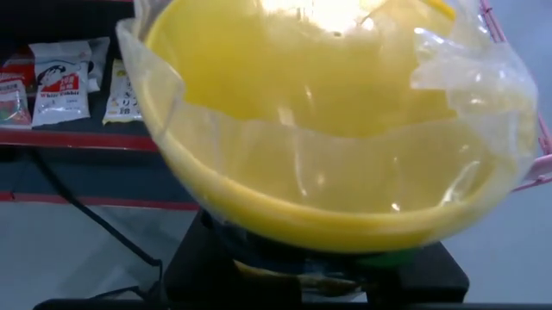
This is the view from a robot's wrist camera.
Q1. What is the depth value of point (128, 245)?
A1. 106.3 cm

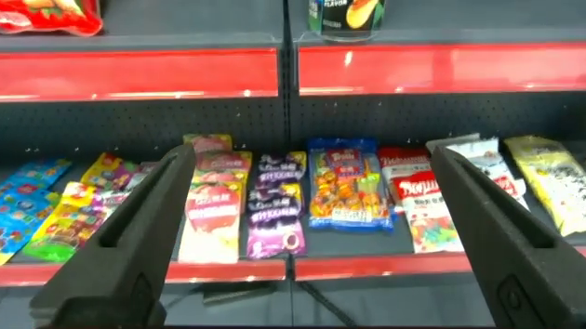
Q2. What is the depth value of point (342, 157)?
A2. 68.2 cm

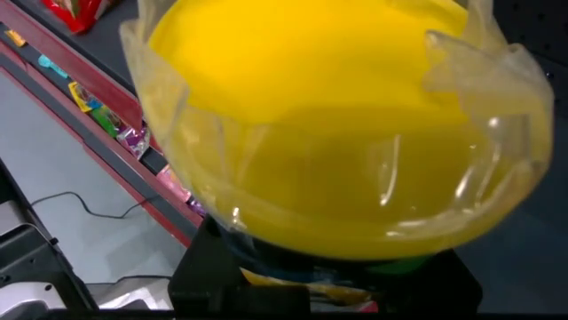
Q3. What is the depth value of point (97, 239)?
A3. 115.7 cm

